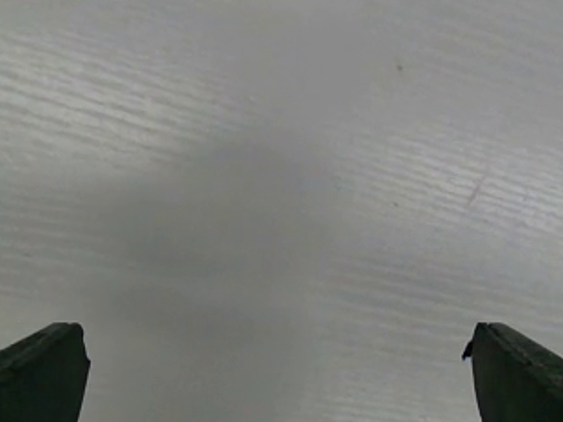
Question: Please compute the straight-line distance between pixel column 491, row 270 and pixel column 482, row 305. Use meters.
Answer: 0.012 m

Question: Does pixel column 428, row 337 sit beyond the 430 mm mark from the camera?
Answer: no

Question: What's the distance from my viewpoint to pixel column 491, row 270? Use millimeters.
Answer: 240 mm

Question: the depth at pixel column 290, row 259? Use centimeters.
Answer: 23.1 cm

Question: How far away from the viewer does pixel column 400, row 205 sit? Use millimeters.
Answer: 234 mm

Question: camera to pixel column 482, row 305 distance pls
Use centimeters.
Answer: 24.0 cm

